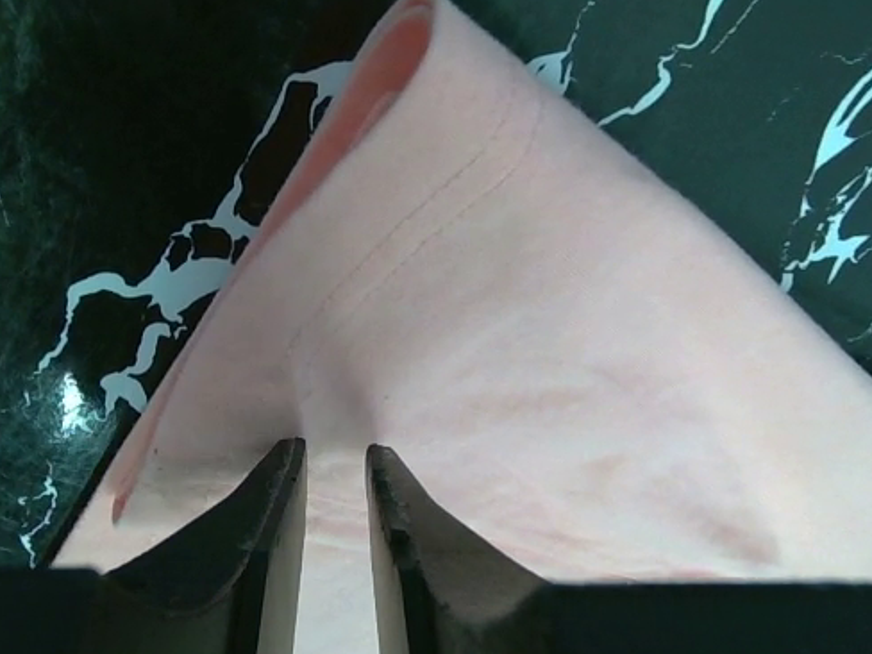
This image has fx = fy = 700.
Please say distance from gripper finger tip until the pink cloth @ 540,345. Use a full sentence.
The pink cloth @ 540,345 lies roughly 2.1 inches from the fingertips.
